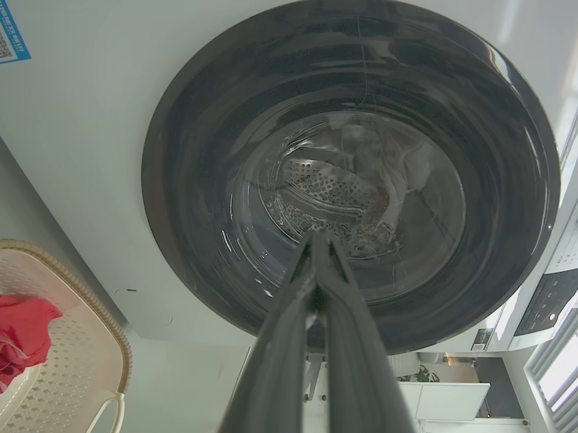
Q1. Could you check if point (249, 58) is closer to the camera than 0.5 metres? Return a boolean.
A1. True

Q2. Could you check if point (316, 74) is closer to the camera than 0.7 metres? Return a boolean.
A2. True

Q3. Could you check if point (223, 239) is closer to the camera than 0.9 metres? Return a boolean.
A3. True

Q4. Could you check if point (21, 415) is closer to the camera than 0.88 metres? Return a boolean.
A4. True

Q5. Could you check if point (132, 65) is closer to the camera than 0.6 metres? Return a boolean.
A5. True

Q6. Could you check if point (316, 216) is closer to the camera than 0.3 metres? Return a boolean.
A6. False

